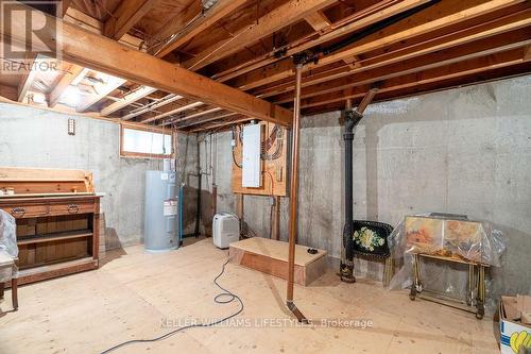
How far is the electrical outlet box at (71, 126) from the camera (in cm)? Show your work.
Endpoints: (71, 118), (71, 135)
Actual size ≈ 26.7 cm
Apparent size = 135 - 118 = 17 px
Focal length ≈ 240 px
Depth = focal length × actual size / apparent size = 240 × 26.7 / 17 = 376.9 cm
